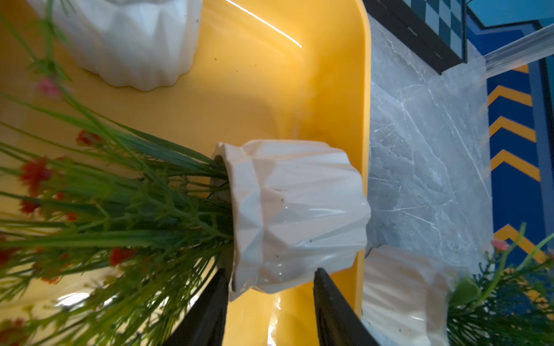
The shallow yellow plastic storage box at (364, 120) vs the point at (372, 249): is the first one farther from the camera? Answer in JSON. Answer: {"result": false}
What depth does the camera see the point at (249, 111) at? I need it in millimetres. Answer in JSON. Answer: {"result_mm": 186}
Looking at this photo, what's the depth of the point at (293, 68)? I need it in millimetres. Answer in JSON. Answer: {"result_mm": 211}
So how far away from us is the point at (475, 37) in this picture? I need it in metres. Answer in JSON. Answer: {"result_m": 0.482}
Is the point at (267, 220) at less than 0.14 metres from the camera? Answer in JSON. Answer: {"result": true}
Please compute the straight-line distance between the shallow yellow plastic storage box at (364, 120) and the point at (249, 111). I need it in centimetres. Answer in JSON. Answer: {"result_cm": 10.1}
